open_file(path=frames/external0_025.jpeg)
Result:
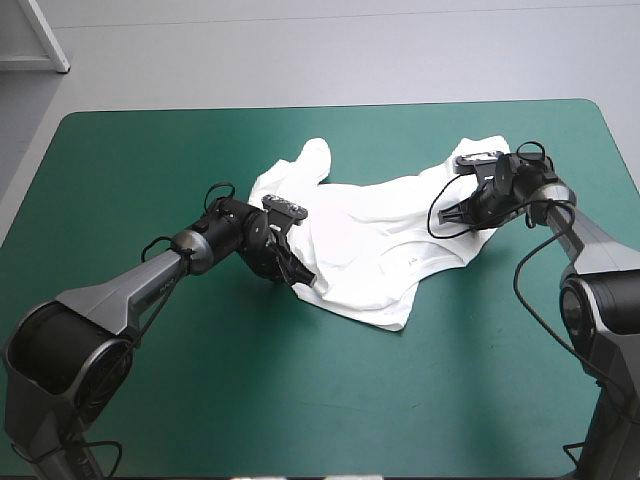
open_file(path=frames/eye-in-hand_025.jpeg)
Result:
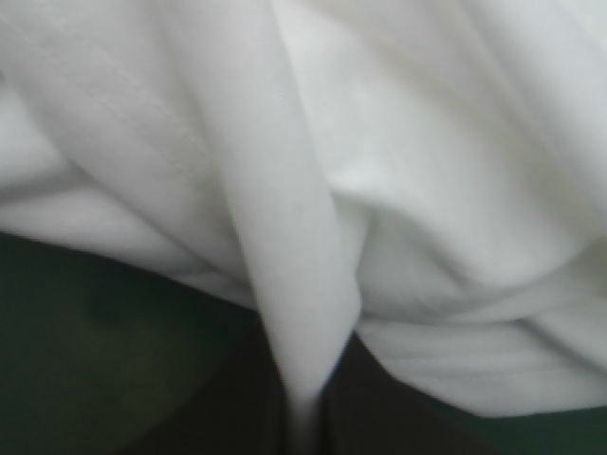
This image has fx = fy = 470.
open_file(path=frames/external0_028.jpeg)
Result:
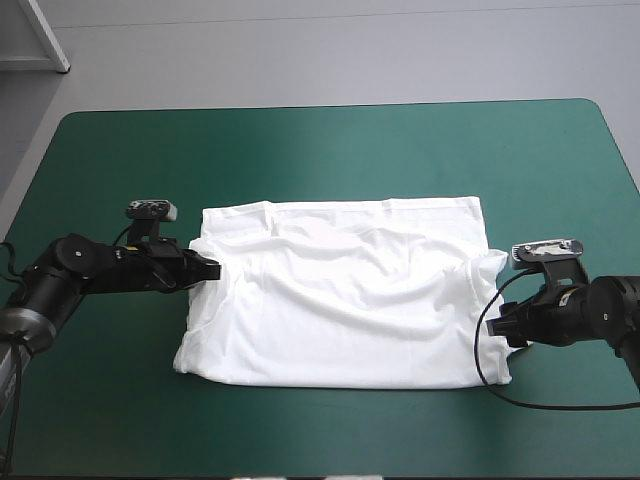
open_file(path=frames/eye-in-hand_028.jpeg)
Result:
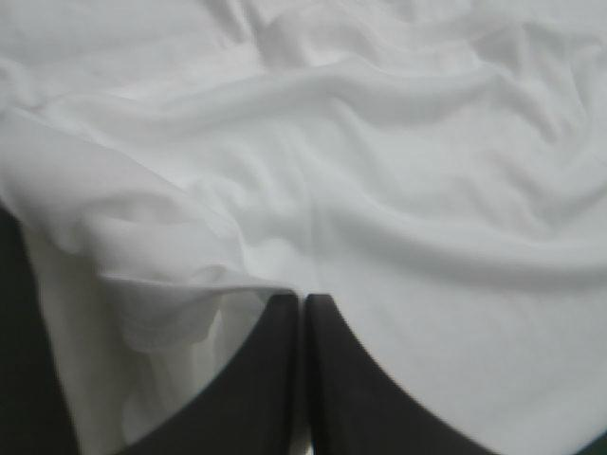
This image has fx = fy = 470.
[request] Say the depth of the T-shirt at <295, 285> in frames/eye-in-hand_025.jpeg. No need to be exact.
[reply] 0.08 m
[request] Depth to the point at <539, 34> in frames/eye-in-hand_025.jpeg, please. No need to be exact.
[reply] 0.09 m
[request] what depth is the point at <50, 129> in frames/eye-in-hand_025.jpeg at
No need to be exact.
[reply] 0.09 m
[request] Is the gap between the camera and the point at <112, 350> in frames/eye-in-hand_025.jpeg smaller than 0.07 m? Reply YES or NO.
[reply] NO
